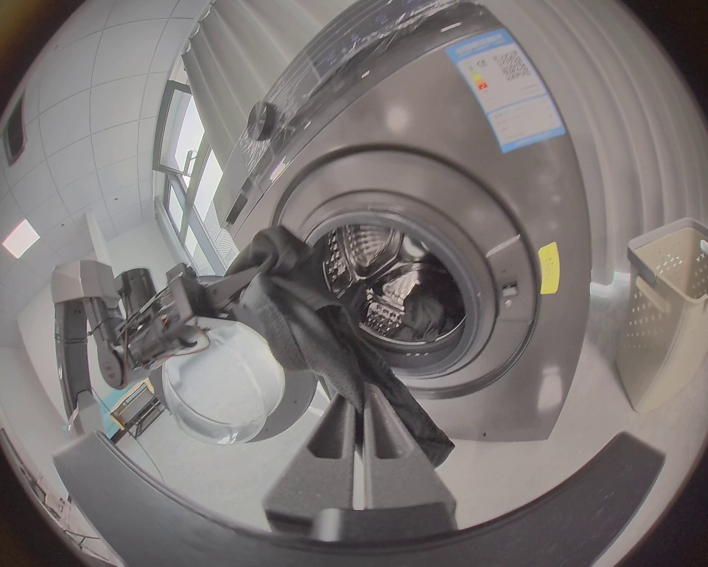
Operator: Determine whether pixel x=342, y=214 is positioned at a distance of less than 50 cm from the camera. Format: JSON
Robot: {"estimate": true}
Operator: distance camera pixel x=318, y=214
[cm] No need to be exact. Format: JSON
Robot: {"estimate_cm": 27}
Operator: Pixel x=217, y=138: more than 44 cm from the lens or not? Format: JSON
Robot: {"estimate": true}
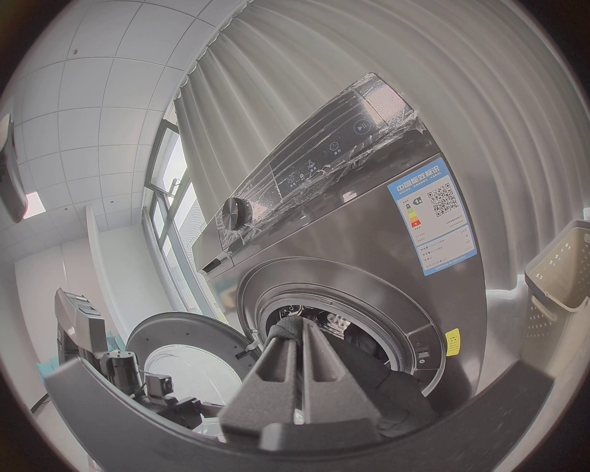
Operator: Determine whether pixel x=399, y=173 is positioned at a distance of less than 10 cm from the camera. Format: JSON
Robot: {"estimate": false}
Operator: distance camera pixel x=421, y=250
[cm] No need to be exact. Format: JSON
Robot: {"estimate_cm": 15}
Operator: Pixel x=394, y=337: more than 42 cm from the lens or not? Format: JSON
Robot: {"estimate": false}
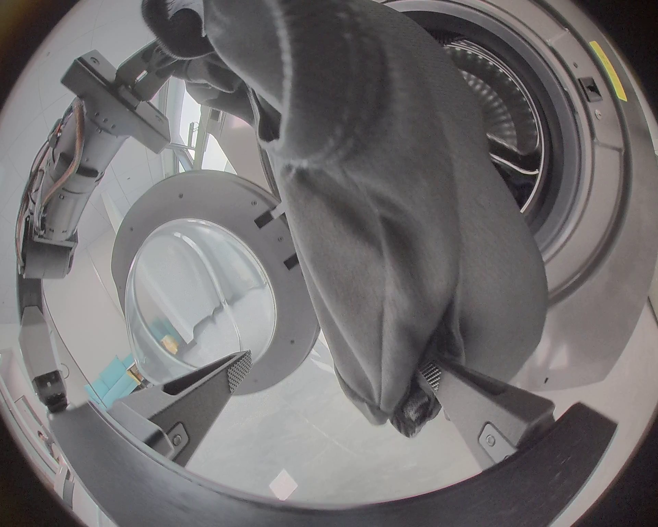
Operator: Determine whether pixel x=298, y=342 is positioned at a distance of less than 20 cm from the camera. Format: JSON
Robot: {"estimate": false}
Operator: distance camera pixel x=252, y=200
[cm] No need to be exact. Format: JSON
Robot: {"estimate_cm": 25}
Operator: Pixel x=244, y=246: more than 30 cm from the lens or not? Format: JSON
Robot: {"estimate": false}
